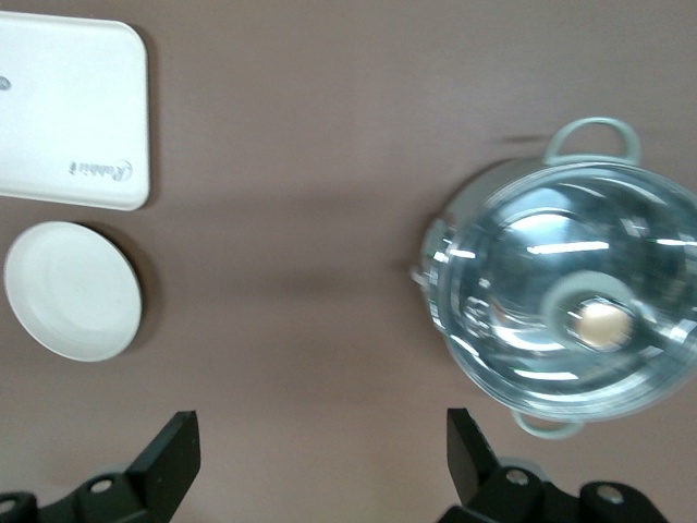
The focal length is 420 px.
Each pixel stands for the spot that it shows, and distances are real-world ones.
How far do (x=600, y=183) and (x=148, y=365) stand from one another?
2.007ft

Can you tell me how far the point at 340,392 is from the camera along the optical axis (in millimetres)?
575

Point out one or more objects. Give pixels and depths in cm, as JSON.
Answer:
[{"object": "tray", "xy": [71, 113], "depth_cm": 52.6}, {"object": "plate", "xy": [73, 291], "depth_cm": 59.2}]

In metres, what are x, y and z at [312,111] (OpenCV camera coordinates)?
(-0.045, -0.176, 0.489)

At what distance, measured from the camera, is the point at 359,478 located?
60.6 centimetres

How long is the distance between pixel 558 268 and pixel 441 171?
0.550ft

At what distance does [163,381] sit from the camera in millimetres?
612

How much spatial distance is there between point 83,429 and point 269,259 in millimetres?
429

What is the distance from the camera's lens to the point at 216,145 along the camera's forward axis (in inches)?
20.25

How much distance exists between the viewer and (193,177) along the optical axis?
528mm

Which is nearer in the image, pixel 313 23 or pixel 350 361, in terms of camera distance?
pixel 313 23

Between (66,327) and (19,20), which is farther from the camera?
(66,327)

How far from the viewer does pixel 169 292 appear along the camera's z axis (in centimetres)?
57.4

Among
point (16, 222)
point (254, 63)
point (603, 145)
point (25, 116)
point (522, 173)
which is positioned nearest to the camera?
point (522, 173)

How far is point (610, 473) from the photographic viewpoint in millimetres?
550

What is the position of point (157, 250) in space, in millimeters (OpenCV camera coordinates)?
(-259, -18, 561)

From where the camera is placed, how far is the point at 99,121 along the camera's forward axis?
524mm

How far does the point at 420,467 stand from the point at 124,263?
489 mm
